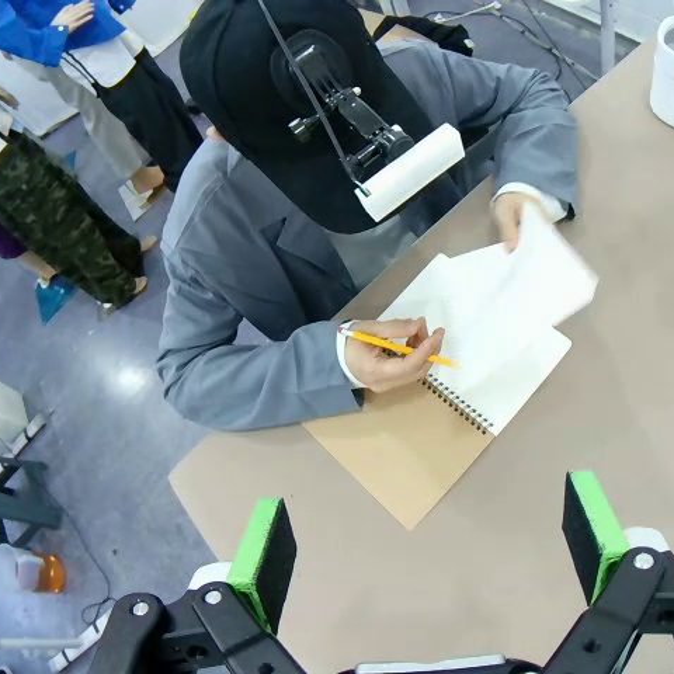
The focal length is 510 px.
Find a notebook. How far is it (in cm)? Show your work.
Position in the image: (413, 441)
Opposite edges: (351, 473), (562, 237)
Span in pixels = sqrt((562 - 351)**2 + (473 - 237)**2) = 317 px
Physical span ~ 35.3 cm
Distance from the camera = focal length * physical span / span in pixels = 510 * 35.3 / 317 = 56.8 cm
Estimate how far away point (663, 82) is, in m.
0.58
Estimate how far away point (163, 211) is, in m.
2.23
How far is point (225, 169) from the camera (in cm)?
54.5
